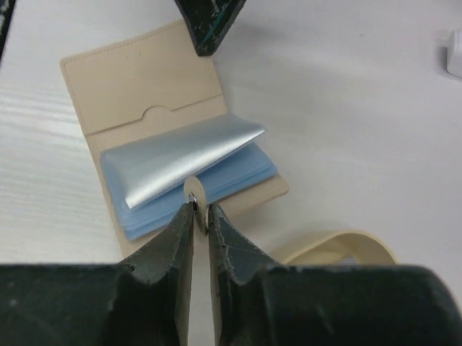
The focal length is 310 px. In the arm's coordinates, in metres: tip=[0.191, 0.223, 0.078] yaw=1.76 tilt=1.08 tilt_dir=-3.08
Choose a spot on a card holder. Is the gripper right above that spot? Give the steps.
Card holder: pixel (144, 86)
Going straight down, the gripper lands at: (199, 209)
Offset right in the image ≈ -0.025 m
Offset up in the image ≈ 0.095 m
Image right, in the arm's axes = (cos(yaw), sin(yaw)) = (cos(1.76), sin(1.76)) = (-0.188, 0.982)
Image up, in the arm's axes = (-sin(yaw), cos(yaw)) = (-0.982, -0.188)
Move = offset right * image right + offset up * image up = -0.025 * (-0.188, 0.982) + 0.095 * (-0.982, -0.188) = (-0.089, -0.042) m
New position = tip + move = (0.191, 0.223) + (-0.089, -0.042) = (0.102, 0.181) m
Distance to move = sqrt((-0.089)^2 + (-0.042)^2) = 0.098 m
Lined up (within 0.02 m)? 0.098 >= 0.02, so no
